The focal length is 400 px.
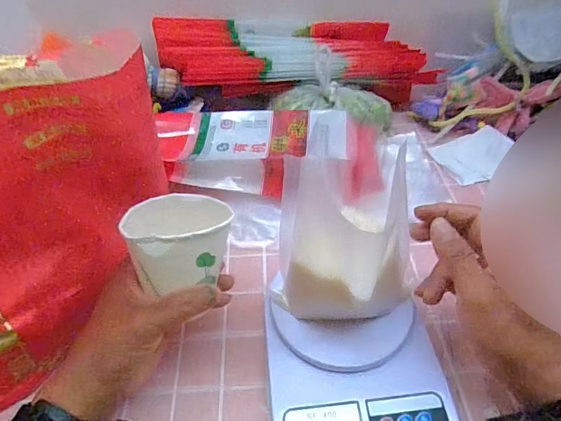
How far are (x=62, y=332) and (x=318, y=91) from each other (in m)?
0.419

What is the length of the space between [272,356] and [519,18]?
54.4 cm

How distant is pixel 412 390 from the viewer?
0.311 meters

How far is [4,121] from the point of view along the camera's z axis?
221 millimetres

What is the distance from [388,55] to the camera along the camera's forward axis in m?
0.565

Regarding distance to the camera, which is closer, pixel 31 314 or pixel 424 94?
pixel 31 314

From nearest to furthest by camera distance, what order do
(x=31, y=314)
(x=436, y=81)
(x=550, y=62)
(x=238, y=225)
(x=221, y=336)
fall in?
(x=31, y=314) < (x=221, y=336) < (x=238, y=225) < (x=550, y=62) < (x=436, y=81)

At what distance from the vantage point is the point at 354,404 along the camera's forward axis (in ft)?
1.004

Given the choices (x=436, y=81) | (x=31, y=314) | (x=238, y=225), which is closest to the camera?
(x=31, y=314)

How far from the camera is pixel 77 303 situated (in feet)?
1.120

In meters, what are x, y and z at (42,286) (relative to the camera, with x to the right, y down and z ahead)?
(-0.190, 0.060, 0.320)

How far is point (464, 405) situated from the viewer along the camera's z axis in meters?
0.321

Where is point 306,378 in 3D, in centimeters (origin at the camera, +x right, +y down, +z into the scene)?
(2.1, 13.3, 31.8)

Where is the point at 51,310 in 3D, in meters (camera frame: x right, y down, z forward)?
(-0.187, 0.081, 0.327)

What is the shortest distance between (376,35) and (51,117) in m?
0.469

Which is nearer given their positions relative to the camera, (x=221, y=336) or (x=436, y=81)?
(x=221, y=336)

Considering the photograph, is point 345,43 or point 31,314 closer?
point 31,314

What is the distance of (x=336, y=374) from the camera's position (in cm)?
31.9

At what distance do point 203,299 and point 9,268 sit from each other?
0.148 meters

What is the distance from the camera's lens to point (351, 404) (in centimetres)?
30.6

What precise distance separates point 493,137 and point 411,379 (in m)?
0.371

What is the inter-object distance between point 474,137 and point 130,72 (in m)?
0.470

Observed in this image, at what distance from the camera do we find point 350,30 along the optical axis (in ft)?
1.855
